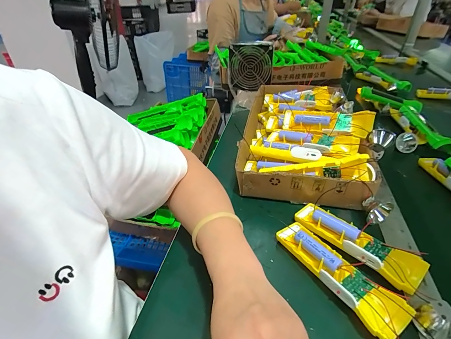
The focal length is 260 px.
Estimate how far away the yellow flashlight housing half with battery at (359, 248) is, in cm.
35.5
